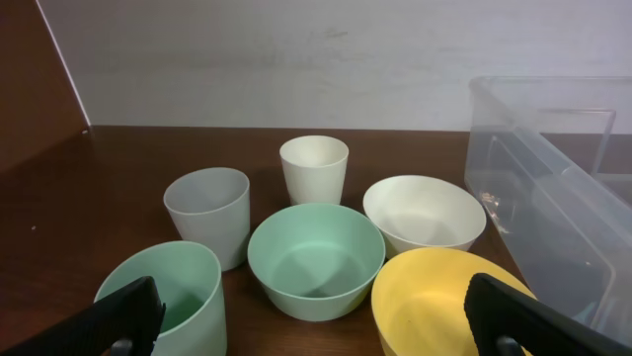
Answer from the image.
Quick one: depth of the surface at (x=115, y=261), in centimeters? Roughly 33.6 cm from the viewpoint.
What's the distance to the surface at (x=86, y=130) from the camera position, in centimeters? Estimated at 65.9 cm.
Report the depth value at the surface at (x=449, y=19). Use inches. About 20.3 in from the camera.
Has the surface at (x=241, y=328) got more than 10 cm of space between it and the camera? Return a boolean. true
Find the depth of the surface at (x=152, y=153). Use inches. Roughly 21.7 in from the viewpoint.
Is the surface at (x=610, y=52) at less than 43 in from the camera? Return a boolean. true
